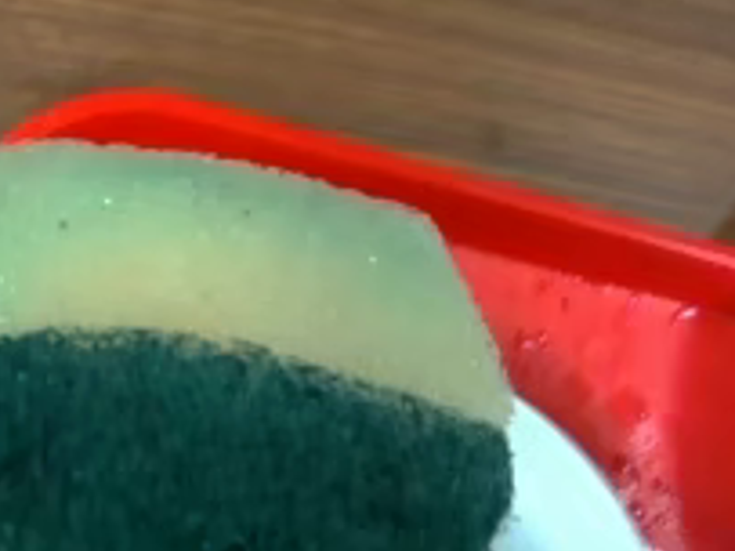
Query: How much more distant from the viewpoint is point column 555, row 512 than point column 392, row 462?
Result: Roughly 221 mm.
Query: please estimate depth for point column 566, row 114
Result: Roughly 330 mm.
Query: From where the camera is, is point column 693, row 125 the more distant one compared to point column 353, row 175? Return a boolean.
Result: True
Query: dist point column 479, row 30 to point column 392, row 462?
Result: Roughly 251 mm.
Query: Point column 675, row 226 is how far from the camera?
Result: Roughly 343 mm.
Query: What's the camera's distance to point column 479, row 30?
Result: Roughly 321 mm.
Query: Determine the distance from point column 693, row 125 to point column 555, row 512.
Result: Roughly 116 mm.
